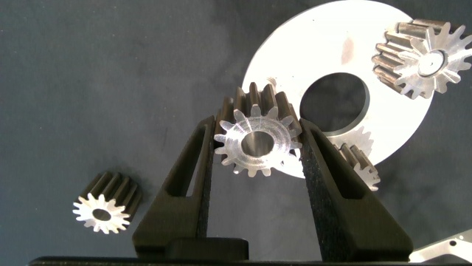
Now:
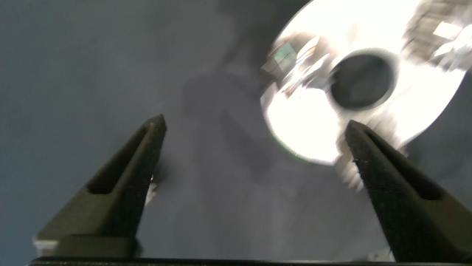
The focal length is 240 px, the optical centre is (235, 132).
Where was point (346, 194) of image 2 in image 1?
hidden
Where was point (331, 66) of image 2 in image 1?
[303, 90]
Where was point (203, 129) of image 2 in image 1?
hidden
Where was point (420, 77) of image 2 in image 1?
[390, 100]
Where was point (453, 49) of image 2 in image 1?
[414, 76]
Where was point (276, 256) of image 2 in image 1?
out of view
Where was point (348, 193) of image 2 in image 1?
hidden
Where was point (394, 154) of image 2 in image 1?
on the gripper
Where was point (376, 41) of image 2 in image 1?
[345, 66]
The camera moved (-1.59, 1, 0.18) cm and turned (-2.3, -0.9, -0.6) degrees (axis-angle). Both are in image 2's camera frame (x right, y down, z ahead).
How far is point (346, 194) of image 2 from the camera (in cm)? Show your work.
Same point in image 1: hidden, so can't triangulate
Estimated depth ≈ 24.0 cm
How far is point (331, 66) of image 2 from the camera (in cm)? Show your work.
Same point in image 1: (303, 90)
Lens distortion: small
Corrected for the turn = (303, 90) rotated by (2.3, 0.9, 0.6) degrees = (308, 81)
Parallax in x = 308 - 331 = -23 px
Pixels from centre = 308 - 235 = 73 px
Depth = (focal length · move right - pixels from centre · move ahead) / parallax = (240 · (-1.59) - 73 · 0.18) / (-23) = (-381.6 - 13.14) / (-23) = -394.74 / (-23) = 17.2 cm
